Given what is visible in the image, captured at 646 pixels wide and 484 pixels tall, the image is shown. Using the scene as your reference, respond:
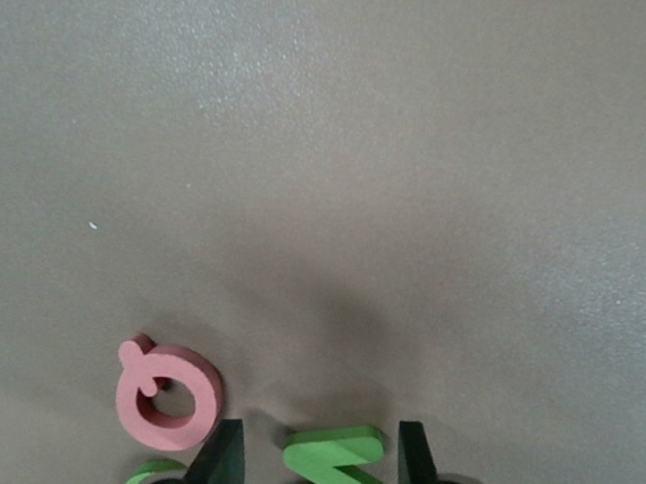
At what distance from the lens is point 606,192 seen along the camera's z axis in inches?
5.79

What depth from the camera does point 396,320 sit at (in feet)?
0.518

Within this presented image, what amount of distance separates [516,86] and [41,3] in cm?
13.6

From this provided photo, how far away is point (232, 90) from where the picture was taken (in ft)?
0.497

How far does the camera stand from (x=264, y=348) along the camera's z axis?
16.3cm

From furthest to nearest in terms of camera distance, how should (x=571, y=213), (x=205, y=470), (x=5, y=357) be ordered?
1. (x=5, y=357)
2. (x=571, y=213)
3. (x=205, y=470)

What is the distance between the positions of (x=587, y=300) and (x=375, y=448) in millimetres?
80

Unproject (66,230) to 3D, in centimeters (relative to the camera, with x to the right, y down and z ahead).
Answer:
(-7.8, -0.3, 16.2)

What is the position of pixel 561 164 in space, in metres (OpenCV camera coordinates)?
(0.070, -0.023, 0.147)

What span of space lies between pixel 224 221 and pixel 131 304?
0.133 feet

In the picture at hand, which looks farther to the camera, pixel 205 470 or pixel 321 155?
pixel 321 155

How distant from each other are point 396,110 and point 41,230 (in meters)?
0.114

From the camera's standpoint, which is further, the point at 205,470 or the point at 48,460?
the point at 48,460

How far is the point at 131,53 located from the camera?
15.2cm

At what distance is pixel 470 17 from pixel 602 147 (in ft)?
0.174

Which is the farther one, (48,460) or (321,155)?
(48,460)

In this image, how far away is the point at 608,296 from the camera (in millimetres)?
151

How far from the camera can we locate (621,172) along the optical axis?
0.146 metres

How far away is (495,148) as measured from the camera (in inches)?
5.82

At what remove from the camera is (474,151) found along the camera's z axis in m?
0.148

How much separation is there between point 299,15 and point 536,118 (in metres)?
0.073

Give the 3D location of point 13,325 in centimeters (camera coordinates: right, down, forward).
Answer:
(-9.9, 2.7, 16.8)

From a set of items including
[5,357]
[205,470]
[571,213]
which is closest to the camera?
[205,470]
